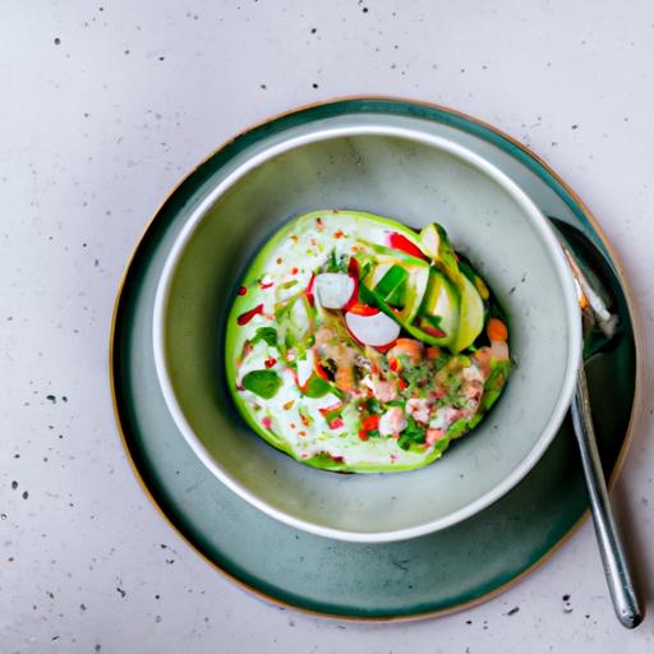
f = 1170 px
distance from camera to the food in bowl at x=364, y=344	55.6 cm.
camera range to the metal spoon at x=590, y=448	54.6 cm.
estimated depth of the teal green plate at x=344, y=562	57.3 cm.
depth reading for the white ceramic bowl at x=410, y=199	57.6 cm.
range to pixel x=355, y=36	63.0 cm.
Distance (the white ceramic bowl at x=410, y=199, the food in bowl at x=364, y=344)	7.7 cm.
